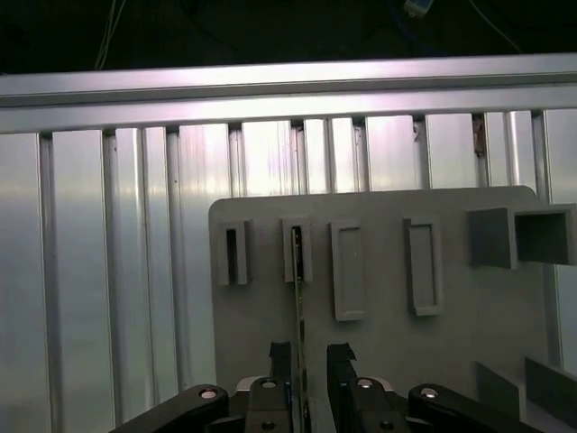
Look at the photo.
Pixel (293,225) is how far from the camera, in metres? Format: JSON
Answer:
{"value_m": 0.20}
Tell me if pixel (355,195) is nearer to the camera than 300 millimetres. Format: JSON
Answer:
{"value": true}
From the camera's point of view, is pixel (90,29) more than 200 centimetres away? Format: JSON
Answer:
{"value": false}
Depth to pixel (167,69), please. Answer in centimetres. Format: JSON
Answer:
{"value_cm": 23}
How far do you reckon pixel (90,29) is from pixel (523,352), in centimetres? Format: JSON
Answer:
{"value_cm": 130}
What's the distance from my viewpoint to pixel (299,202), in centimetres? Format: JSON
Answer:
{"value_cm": 22}
